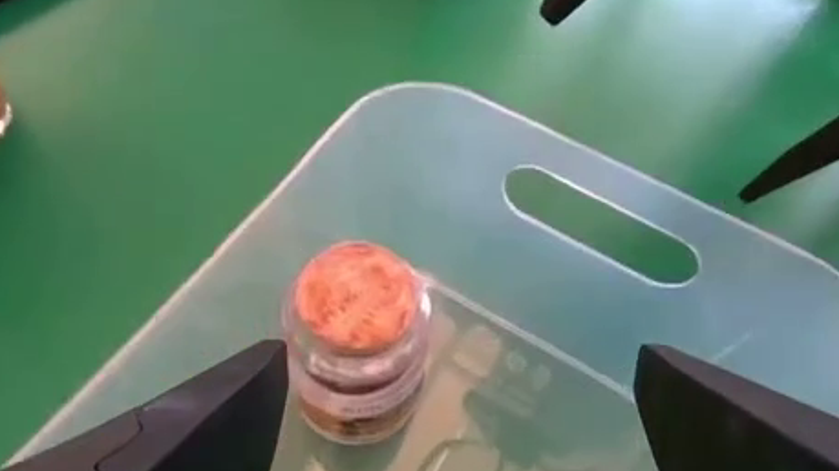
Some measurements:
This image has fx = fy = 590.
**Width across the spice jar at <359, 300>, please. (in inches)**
1.4 in.

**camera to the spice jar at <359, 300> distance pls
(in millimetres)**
145 mm.

